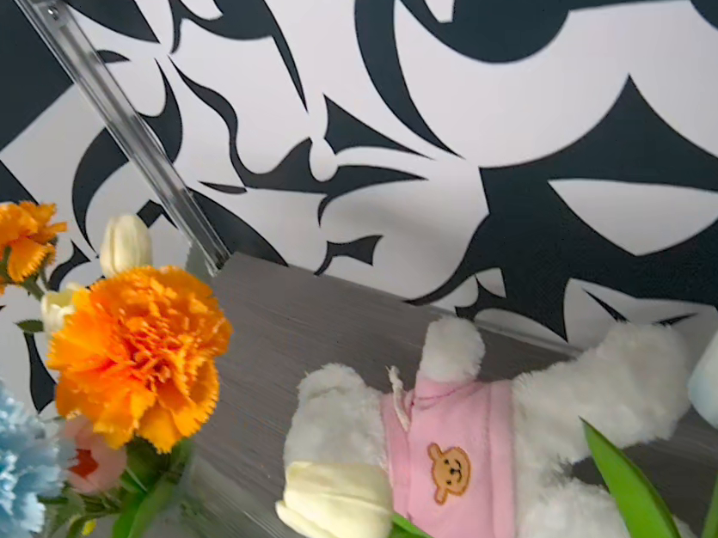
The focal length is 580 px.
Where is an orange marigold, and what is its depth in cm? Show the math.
Location: (137, 346)
Opposite edges: (53, 338), (217, 371)
Span in the image = sqrt((217 - 53)**2 + (371 - 338)**2) = 167 px
Real span ~ 6.6 cm
Depth = focal length * real span / span in the image = 580 * 6.6 / 167 = 22.9 cm
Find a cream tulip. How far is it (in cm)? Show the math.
Location: (337, 497)
Opposite edges: (276, 512), (392, 517)
Span in the image = sqrt((392 - 276)**2 + (517 - 512)**2) = 116 px
Real span ~ 4.3 cm
Depth = focal length * real span / span in the image = 580 * 4.3 / 116 = 21.5 cm
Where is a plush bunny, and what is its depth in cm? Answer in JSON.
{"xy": [475, 450], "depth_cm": 40.5}
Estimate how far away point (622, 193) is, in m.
0.400
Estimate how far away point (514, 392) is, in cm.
42.0
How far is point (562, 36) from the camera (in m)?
0.348
